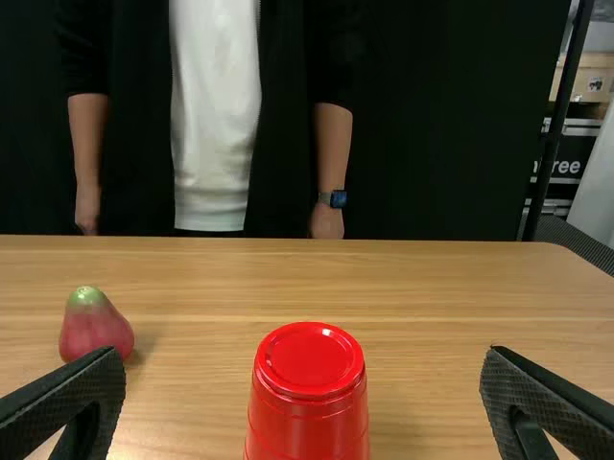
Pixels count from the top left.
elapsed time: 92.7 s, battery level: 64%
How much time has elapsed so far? 92.7 seconds have elapsed.
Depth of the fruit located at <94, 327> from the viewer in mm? 327 mm
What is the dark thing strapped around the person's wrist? A wristwatch.
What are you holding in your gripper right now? Nothing, it's open and empty.
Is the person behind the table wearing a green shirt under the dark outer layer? No, the shirt is white.
